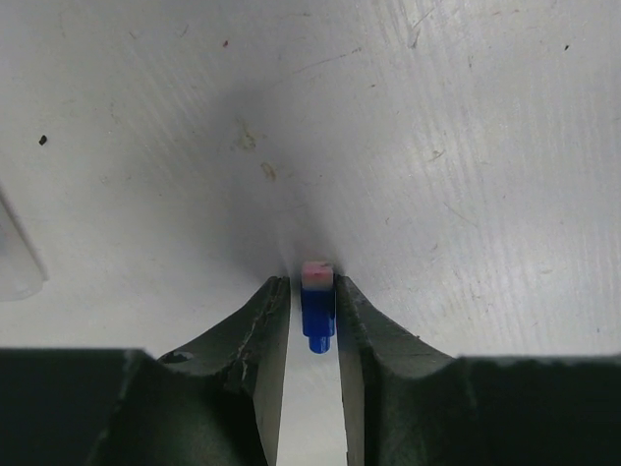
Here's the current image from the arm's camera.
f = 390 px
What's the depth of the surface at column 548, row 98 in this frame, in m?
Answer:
0.113 m
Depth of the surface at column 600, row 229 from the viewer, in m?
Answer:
0.134 m
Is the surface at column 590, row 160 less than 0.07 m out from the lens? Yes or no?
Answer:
no
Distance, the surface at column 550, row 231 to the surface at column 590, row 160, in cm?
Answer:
2.6 cm
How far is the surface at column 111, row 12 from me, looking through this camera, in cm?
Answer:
10.7 cm
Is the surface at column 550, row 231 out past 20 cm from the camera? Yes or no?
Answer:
no
